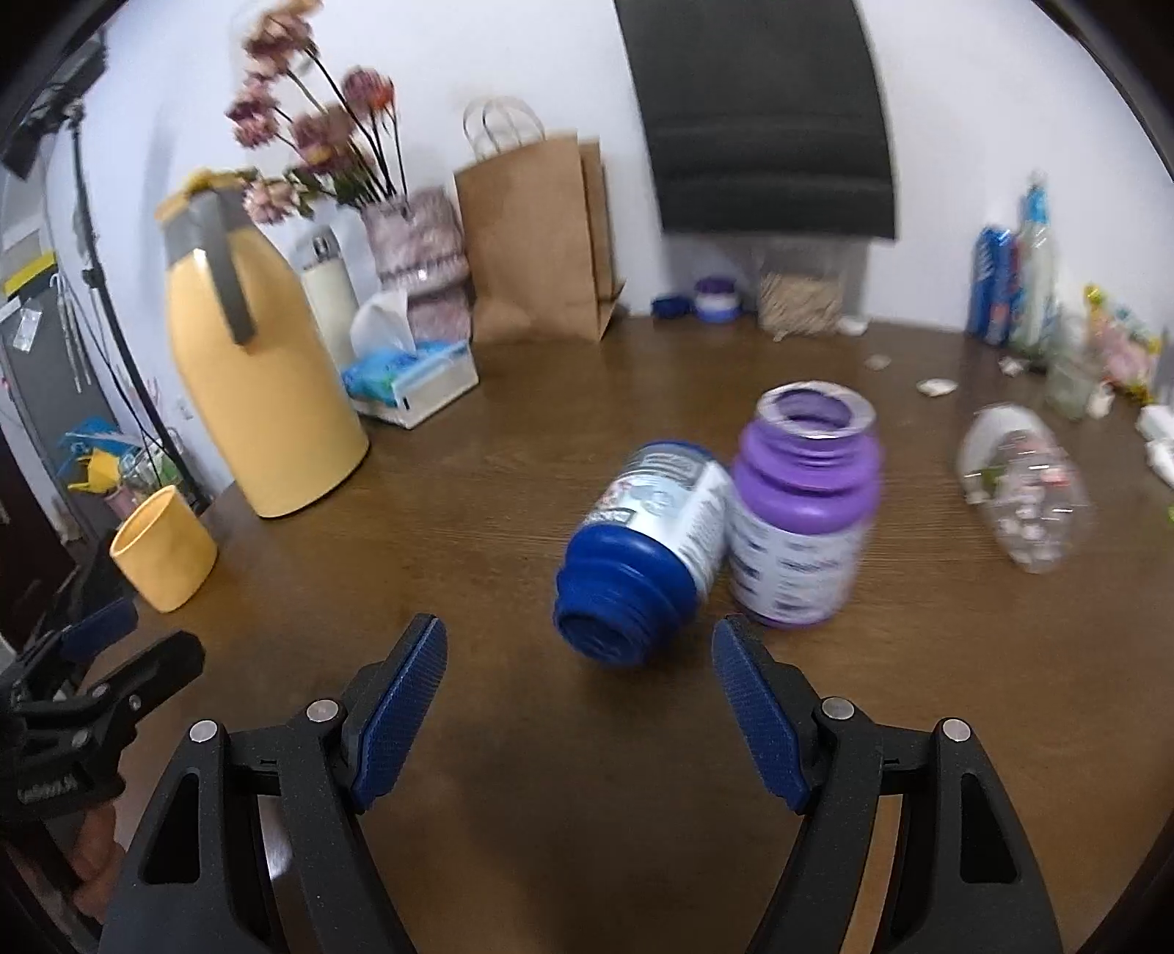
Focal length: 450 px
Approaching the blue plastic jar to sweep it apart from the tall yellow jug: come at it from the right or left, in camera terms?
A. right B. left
B
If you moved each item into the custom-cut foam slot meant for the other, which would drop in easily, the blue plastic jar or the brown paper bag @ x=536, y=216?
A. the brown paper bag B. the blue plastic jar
B
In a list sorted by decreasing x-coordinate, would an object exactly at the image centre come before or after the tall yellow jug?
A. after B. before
B
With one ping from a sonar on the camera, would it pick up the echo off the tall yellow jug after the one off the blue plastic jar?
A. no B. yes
B
